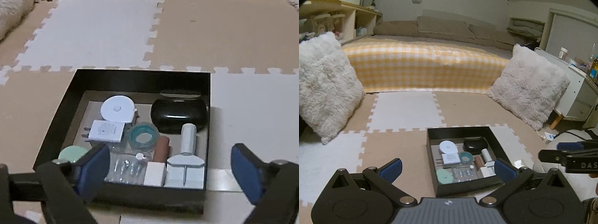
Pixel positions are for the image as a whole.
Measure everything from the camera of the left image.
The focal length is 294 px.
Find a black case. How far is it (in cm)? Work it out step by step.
Pixel: (178, 114)
Edge pixels: (150, 115), (208, 116)
Apparent size = √((208 - 150)² + (116 - 115)²) = 58 px
Physical size ≈ 8.0 cm
Depth = focal length × physical size / apparent size = 294 × 8.0 / 58 = 40.6 cm
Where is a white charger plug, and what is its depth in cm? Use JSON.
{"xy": [108, 130], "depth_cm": 39.0}
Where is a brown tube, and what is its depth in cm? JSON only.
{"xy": [163, 148], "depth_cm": 36.7}
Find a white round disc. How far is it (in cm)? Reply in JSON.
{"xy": [118, 108], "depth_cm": 42.6}
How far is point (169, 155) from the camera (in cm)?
38.1
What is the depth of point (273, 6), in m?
0.655
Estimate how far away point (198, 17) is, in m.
0.630
